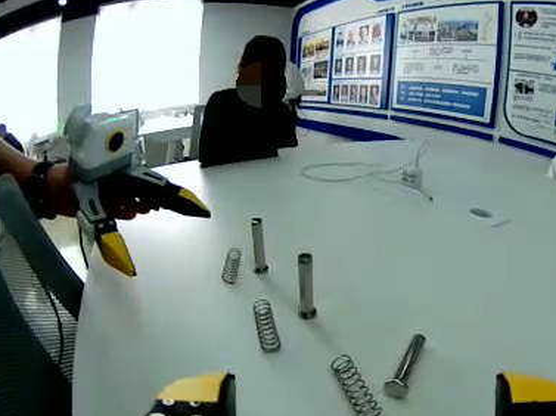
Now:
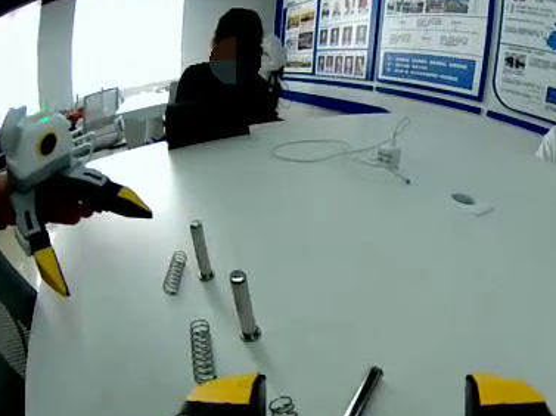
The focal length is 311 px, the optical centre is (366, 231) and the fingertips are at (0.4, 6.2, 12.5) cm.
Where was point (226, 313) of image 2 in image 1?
[283, 298]
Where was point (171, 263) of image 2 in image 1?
[227, 258]
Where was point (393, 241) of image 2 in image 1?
[422, 245]
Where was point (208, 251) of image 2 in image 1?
[264, 247]
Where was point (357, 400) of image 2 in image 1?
[409, 359]
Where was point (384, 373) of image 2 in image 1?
[426, 340]
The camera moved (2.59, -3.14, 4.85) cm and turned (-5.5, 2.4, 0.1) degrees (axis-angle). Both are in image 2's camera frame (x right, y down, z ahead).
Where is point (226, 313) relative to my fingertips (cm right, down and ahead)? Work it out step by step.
Match in image 1: (283, 298)
Lens distortion: too large to triangulate
Estimated depth: about 23.0 cm
Right of the camera: about -11.5 cm
Down from the camera: about 6.7 cm
From the fingertips = (right, down, depth) - fingertips = (-11.5, 6.7, 23.0) - (0.4, 6.2, 12.5) = (-11.9, 0.5, 10.5) cm
Would the fingertips close on that exact spot? no
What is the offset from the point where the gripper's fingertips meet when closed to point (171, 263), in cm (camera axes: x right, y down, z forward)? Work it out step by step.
Match in image 1: (227, 258)
Lens distortion: too large to triangulate
Estimated depth: about 26.2 cm
Right of the camera: about -19.2 cm
Down from the camera: about 3.2 cm
From the fingertips = (right, down, depth) - fingertips = (-19.2, 3.2, 26.2) - (0.4, 6.2, 12.5) = (-19.6, -3.0, 13.7) cm
Would the fingertips close on that exact spot? no
